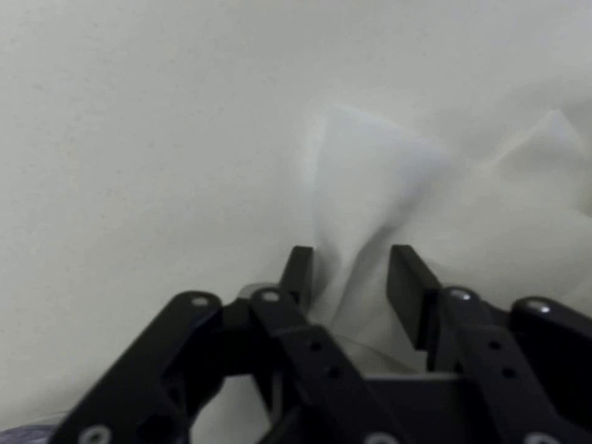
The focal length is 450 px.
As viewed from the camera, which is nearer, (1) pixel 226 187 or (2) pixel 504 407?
(2) pixel 504 407

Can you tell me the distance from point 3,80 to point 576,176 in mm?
203

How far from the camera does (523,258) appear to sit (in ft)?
0.54

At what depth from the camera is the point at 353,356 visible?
0.543 feet

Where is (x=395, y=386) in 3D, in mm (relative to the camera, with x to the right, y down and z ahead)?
(20, 34, 95)

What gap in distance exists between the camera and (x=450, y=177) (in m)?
0.16

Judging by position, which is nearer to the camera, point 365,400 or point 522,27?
point 365,400

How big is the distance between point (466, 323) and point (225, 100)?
103mm

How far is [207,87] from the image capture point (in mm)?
154

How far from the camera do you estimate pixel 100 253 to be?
15.3 cm

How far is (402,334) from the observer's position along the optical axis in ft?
0.55

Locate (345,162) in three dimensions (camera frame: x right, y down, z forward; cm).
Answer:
(1.7, -2.1, 16.0)

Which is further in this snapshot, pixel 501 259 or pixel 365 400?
pixel 501 259

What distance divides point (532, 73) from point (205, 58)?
126 millimetres

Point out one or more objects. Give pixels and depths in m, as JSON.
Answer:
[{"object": "white paper", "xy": [473, 228], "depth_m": 0.165}]

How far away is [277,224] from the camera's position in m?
0.17

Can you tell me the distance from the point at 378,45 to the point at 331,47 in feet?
0.06

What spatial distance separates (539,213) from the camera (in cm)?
16.4
